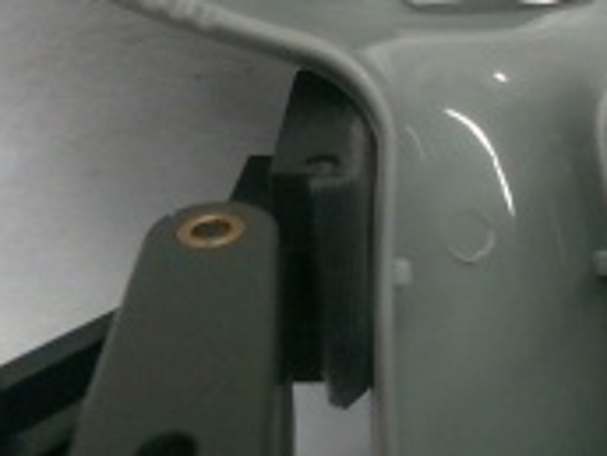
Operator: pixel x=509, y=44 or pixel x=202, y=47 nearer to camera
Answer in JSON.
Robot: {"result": "pixel x=509, y=44"}
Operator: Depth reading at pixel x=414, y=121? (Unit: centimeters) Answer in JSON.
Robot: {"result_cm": 9.0}
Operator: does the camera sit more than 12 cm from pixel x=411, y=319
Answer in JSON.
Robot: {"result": false}
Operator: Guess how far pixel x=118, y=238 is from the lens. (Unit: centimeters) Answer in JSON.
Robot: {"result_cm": 13.6}
